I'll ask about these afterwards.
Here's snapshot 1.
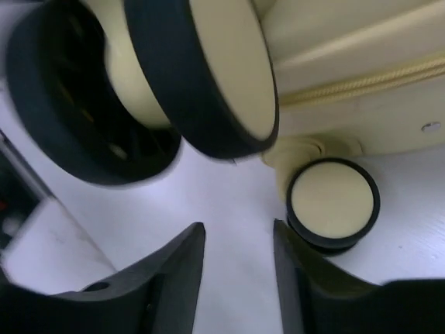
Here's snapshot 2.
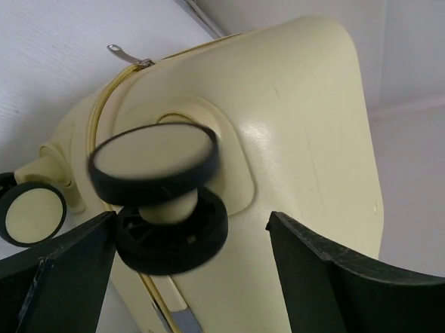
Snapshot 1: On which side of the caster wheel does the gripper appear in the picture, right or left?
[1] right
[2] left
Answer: [1] right
